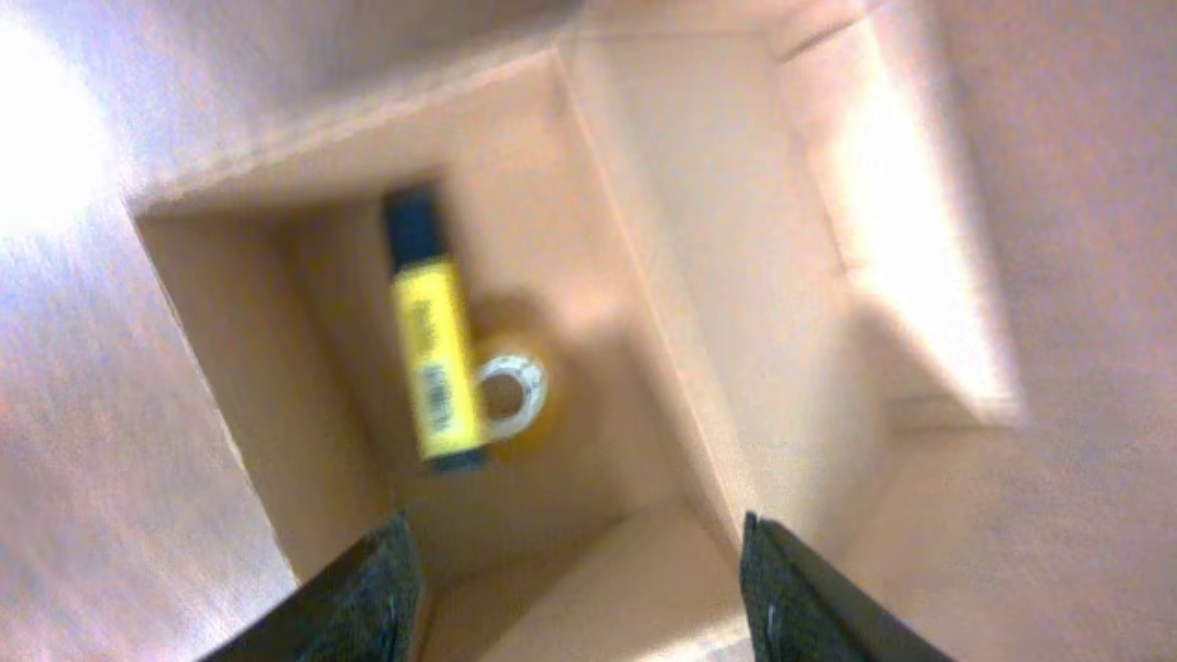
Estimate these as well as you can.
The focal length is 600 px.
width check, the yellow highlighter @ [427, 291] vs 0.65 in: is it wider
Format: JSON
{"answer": true}

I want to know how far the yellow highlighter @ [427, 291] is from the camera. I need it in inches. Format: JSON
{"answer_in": 9.9}

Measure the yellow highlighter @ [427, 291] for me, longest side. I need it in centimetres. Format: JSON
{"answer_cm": 12.5}

